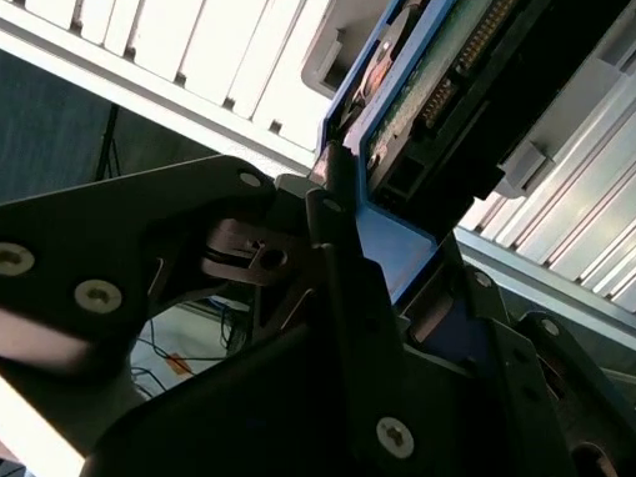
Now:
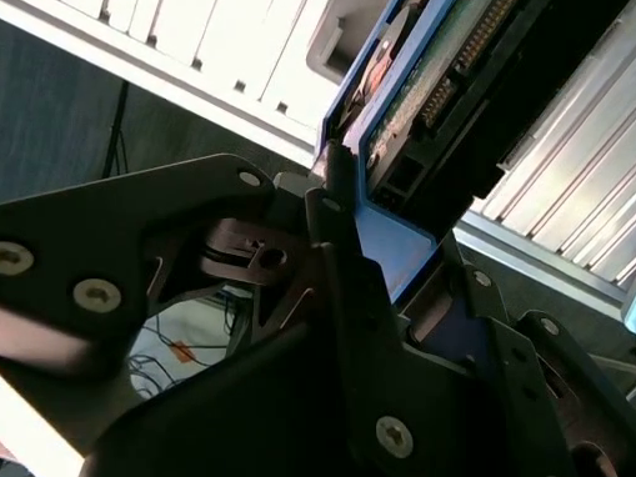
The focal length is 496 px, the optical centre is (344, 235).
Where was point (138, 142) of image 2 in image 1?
[131, 150]
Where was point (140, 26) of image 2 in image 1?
[116, 38]
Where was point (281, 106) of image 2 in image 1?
[274, 125]
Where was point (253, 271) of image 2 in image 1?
on the gripper
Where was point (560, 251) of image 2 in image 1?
[579, 280]
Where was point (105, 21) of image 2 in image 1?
[77, 33]
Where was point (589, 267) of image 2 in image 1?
[610, 297]
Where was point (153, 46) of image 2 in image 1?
[131, 60]
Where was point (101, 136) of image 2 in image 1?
[94, 144]
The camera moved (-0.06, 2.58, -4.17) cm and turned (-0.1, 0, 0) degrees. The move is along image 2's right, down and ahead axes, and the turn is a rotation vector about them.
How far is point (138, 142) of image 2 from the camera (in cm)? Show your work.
In image 1: (131, 150)
Lens distortion: small
Corrected for the turn = (131, 150) rotated by (0.1, 0, 0) degrees = (131, 149)
Disparity in x = 131 - 138 = -7 px, too small to triangulate
Estimated depth ≈ 130.9 cm
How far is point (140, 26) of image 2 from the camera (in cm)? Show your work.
In image 1: (116, 38)
Lens distortion: small
Corrected for the turn = (116, 38) rotated by (0.1, 0, 0) degrees = (116, 37)
Disparity in x = 116 - 140 = -24 px
Pixels from centre = 116 - 344 = -228 px
Depth = (focal length × move right - pixels from centre × move ahead) / disparity = (496 × (-0.06) - (-228) × (-4.17)) / (-24) = (-29.76 - 950.76) / (-24) = -980.52 / (-24) = 40.9 cm
